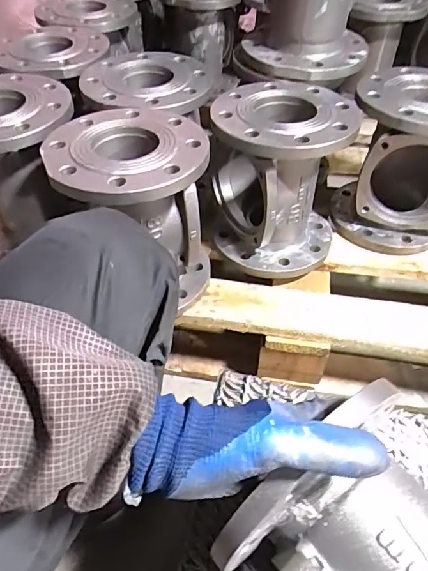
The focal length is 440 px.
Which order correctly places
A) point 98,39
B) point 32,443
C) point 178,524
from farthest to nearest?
1. point 98,39
2. point 178,524
3. point 32,443

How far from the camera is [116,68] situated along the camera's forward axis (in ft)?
2.191

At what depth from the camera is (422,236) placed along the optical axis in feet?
2.280

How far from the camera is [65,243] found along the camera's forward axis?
0.983ft

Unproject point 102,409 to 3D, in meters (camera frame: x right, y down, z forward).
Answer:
(-0.060, 0.066, 0.234)

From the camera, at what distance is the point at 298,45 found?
63.5 centimetres

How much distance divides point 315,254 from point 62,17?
62.9cm

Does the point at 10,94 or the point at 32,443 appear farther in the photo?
the point at 10,94

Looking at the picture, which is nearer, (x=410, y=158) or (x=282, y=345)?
(x=282, y=345)

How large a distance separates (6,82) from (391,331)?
2.141ft

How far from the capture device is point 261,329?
2.018 feet

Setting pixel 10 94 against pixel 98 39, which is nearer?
pixel 10 94

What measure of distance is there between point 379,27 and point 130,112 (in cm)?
60.2

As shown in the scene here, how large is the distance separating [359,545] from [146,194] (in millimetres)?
357

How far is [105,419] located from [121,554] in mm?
442

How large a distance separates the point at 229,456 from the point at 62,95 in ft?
1.808

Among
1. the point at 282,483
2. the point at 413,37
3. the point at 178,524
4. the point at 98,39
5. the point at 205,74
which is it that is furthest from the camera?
the point at 413,37

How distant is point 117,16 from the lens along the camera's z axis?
819 mm

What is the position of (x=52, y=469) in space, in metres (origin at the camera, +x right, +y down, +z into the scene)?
(-0.083, 0.095, 0.225)

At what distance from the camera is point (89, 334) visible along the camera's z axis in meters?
0.274

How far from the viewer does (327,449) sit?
0.828 feet

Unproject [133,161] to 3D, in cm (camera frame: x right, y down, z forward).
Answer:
(-9.0, -13.7, 48.4)

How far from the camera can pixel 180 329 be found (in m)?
0.801
